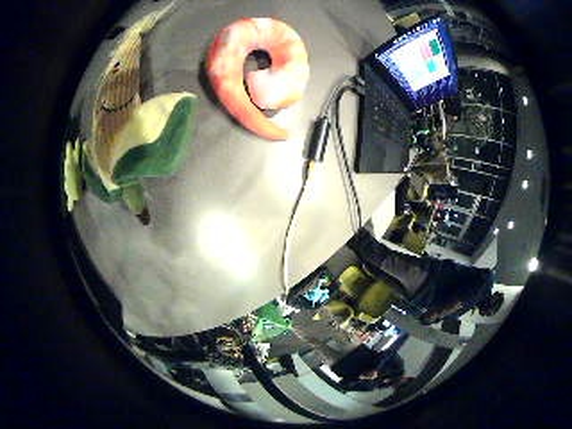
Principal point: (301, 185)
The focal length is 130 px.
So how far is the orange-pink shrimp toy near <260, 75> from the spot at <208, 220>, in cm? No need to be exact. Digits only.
17
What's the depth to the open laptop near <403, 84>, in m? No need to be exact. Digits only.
0.27
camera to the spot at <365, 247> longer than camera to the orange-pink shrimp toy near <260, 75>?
yes
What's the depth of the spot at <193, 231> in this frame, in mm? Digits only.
124
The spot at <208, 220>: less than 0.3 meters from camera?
yes
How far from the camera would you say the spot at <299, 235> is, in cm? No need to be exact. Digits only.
21
